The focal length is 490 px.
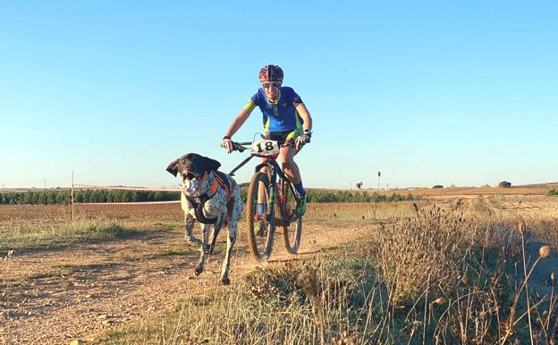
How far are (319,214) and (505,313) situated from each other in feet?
39.9

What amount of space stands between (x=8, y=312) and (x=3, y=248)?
4188mm

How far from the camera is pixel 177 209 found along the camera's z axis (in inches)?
885

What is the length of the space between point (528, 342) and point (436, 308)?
38.6 inches

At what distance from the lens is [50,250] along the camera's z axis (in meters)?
8.18

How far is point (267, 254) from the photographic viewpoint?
6.58 m

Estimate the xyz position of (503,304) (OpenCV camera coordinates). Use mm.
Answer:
(2261, 1327, 4965)

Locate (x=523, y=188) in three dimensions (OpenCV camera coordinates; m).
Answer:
(20.00, 1.32, 40.22)

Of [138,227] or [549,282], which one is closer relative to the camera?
[549,282]

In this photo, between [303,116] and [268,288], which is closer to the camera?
[268,288]

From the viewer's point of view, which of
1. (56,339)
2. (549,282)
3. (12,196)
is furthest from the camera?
(12,196)

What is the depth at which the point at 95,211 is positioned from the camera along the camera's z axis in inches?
757

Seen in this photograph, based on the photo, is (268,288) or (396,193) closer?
(268,288)

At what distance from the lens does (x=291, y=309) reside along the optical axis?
3.94 metres

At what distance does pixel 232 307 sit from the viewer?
4.06 metres

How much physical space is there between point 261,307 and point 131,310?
4.25ft

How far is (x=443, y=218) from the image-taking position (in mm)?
7277

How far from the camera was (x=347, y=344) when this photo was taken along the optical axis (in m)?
2.01

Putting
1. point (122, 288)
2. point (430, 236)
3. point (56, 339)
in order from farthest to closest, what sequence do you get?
point (430, 236) → point (122, 288) → point (56, 339)

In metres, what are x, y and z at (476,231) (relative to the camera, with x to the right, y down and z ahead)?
(3.08, 0.92, 7.68)

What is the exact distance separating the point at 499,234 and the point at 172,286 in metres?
5.47

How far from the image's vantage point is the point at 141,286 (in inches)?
218

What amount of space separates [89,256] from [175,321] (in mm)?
4237
